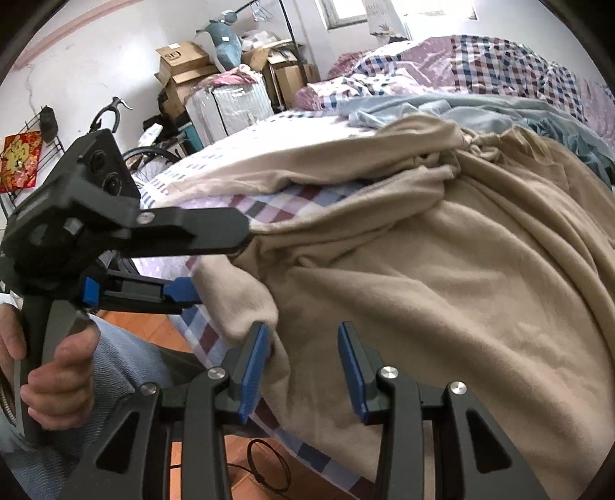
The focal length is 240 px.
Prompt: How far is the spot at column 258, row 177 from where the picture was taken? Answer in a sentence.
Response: The estimated depth of the spot at column 258, row 177 from the camera is 11.6 inches.

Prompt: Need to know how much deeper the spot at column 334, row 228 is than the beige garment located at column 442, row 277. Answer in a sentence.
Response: The difference in camera distance, the spot at column 334, row 228 minus the beige garment located at column 442, row 277, is 1.1 inches.

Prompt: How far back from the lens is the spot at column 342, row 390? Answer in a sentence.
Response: Along the camera's viewing axis, the spot at column 342, row 390 is 5.2 inches out.

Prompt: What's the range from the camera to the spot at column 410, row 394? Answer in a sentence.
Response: The estimated depth of the spot at column 410, row 394 from the camera is 2.5 inches.

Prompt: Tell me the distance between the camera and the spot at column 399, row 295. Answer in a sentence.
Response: Along the camera's viewing axis, the spot at column 399, row 295 is 5.0 inches out.

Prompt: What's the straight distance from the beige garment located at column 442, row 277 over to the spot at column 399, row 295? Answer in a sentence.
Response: The actual distance between the beige garment located at column 442, row 277 and the spot at column 399, row 295 is close to 1.6 inches.

